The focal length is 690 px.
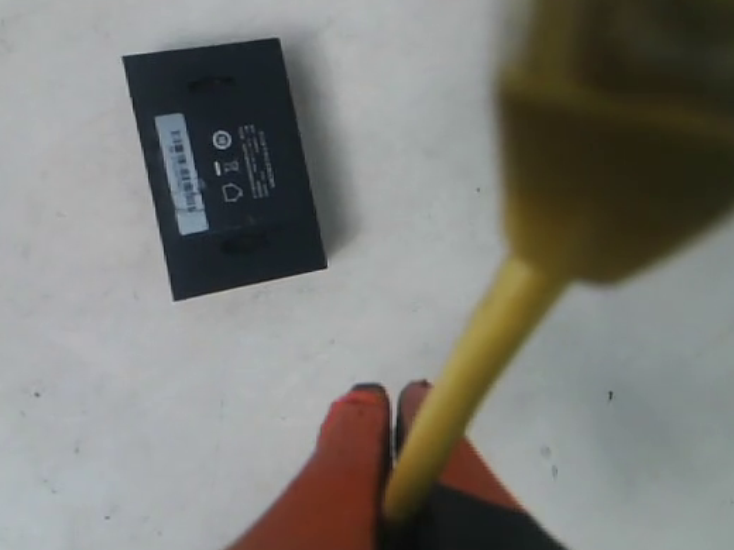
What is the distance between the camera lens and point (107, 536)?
248 mm

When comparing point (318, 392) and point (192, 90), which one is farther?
point (318, 392)

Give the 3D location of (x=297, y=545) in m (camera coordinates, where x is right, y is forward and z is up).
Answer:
(-0.007, 0.072, -0.027)

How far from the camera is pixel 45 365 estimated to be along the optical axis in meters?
0.245

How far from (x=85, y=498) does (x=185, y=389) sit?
4.8cm

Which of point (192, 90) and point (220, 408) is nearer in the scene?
point (192, 90)

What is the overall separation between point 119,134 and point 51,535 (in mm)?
139

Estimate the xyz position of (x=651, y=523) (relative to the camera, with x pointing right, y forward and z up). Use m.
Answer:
(0.119, 0.293, -0.104)

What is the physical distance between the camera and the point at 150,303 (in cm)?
25.2

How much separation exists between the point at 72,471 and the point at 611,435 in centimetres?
20.7

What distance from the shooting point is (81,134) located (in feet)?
0.814

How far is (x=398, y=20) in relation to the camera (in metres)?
0.273

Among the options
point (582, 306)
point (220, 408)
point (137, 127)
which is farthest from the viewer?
point (582, 306)

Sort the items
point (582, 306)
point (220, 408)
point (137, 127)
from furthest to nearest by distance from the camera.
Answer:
point (582, 306) > point (220, 408) > point (137, 127)

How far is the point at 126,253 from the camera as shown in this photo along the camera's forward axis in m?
0.251

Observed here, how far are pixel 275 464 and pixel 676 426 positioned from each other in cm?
16.9

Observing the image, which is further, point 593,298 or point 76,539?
point 593,298

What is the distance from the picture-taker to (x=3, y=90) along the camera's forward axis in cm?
24.3

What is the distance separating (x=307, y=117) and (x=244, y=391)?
10.5 centimetres

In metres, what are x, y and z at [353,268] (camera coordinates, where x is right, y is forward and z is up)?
(-0.005, 0.268, 0.002)

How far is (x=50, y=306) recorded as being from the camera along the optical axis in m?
0.245

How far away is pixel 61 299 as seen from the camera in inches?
9.69

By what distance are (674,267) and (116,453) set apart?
9.20 inches
